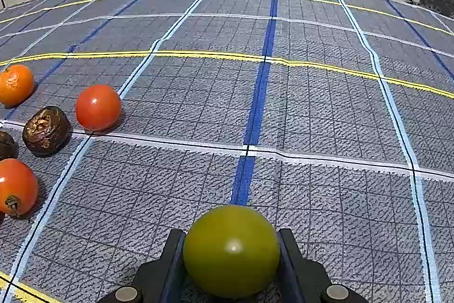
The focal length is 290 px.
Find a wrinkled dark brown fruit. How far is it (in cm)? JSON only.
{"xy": [48, 130], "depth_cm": 16.0}
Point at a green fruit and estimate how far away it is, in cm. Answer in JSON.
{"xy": [231, 249], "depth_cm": 9.3}
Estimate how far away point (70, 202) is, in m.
0.144
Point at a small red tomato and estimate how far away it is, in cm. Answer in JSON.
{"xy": [98, 104], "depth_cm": 16.5}
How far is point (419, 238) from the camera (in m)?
0.125
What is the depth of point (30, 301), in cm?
10.5
